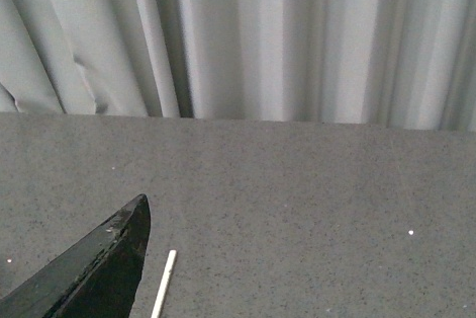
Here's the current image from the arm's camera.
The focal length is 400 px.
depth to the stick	38.6 centimeters.
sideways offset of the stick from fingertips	Left by 12.1 centimeters.
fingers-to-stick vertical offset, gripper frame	Down by 28.4 centimeters.
